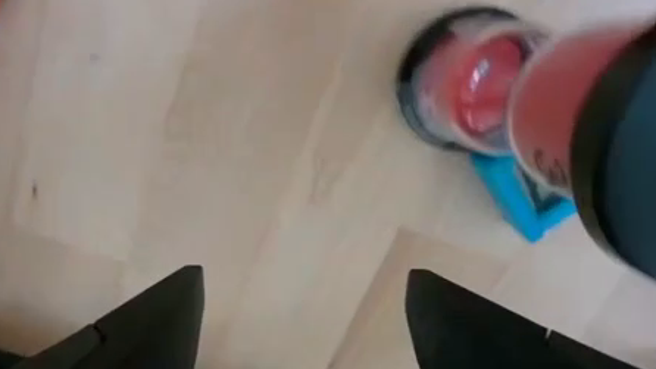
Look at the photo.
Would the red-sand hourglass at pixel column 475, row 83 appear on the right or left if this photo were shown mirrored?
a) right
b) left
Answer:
b
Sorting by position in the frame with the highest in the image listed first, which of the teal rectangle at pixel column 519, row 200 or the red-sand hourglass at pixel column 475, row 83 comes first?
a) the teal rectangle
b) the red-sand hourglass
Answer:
b
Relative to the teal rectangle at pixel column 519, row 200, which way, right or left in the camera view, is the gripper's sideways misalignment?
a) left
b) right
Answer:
a
